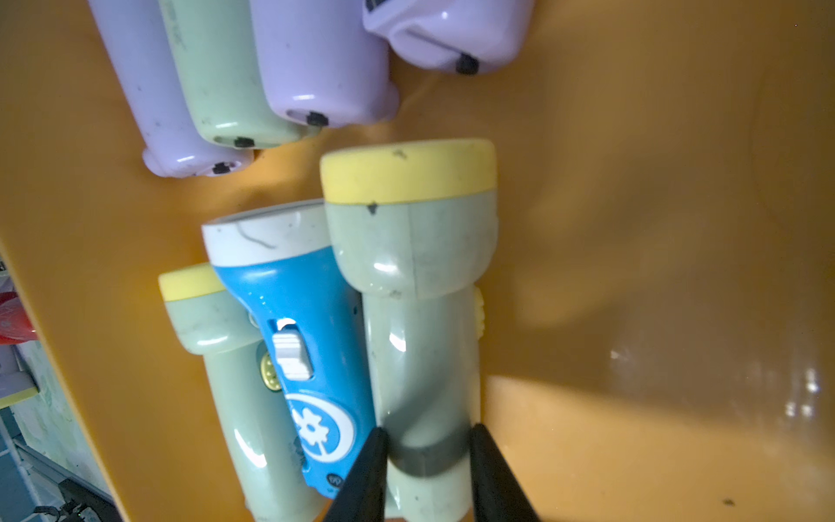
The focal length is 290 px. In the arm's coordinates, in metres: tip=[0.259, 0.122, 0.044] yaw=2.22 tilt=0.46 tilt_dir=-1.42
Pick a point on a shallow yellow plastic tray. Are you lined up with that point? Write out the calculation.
Shallow yellow plastic tray: pixel (655, 225)
Spot straight below the gripper: (423, 438)
Offset right in the picture ≈ 0.058 m
Offset up in the picture ≈ 0.064 m
Picture right, in the arm's axes = (cos(yaw), sin(yaw)) = (cos(2.22), sin(2.22)) = (-0.605, 0.797)
Picture up, in the arm's axes = (-sin(yaw), cos(yaw)) = (-0.797, -0.605)
Move = offset right · picture right + offset up · picture up = 0.058 · (-0.605, 0.797) + 0.064 · (-0.797, -0.605) = (-0.086, 0.008) m
Target = tip + move = (0.259, 0.122) + (-0.086, 0.008) = (0.173, 0.130) m
Distance to move = √((-0.086)² + 0.008²) = 0.086 m
Lined up (within 0.02 m)? 0.086 ≥ 0.02, so no
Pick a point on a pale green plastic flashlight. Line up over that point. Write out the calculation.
Pale green plastic flashlight: pixel (415, 280)
Spot straight below the gripper: (423, 438)
Offset right in the picture ≈ 0.005 m (measured in the arm's xy plane; from this camera angle, the point appears left of the landing spot)
Offset up in the picture ≈ 0.054 m
Picture right, in the arm's axes = (cos(yaw), sin(yaw)) = (cos(2.22), sin(2.22)) = (-0.605, 0.797)
Picture up, in the arm's axes = (-sin(yaw), cos(yaw)) = (-0.797, -0.605)
Move = offset right · picture right + offset up · picture up = 0.005 · (-0.605, 0.797) + 0.054 · (-0.797, -0.605) = (-0.046, -0.029) m
Target = tip + move = (0.259, 0.122) + (-0.046, -0.029) = (0.213, 0.093) m
Distance to move = √((-0.046)² + (-0.029)²) = 0.054 m
Lined up to begin with (within 0.02 m)? 0.054 ≥ 0.02, so no
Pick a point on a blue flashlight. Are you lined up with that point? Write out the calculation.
Blue flashlight: pixel (298, 326)
Spot straight below the gripper: (423, 438)
Offset right in the picture ≈ -0.036 m
Offset up in the picture ≈ 0.035 m
Picture right, in the arm's axes = (cos(yaw), sin(yaw)) = (cos(2.22), sin(2.22)) = (-0.605, 0.797)
Picture up, in the arm's axes = (-sin(yaw), cos(yaw)) = (-0.797, -0.605)
Move = offset right · picture right + offset up · picture up = -0.036 · (-0.605, 0.797) + 0.035 · (-0.797, -0.605) = (-0.006, -0.050) m
Target = tip + move = (0.259, 0.122) + (-0.006, -0.050) = (0.253, 0.072) m
Distance to move = √((-0.006)² + (-0.050)²) = 0.050 m
Lined up (within 0.02 m)? 0.050 ≥ 0.02, so no
